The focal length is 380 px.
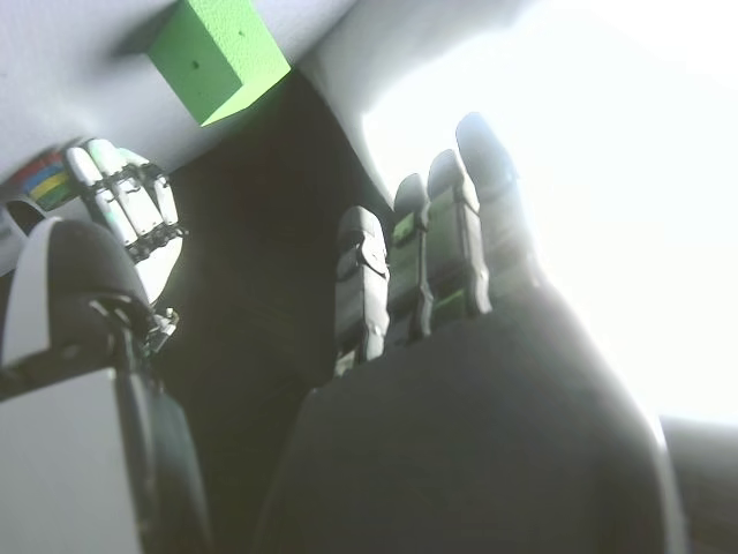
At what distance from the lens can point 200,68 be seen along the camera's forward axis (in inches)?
10.07

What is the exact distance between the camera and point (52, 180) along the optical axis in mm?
320

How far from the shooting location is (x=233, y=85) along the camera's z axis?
25.3cm

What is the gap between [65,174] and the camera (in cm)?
32.1

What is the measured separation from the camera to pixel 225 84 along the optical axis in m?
0.255

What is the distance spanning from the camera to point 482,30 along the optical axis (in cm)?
42.5

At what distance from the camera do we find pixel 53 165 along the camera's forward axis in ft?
1.047

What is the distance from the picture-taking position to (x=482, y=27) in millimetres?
424

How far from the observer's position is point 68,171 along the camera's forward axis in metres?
0.319
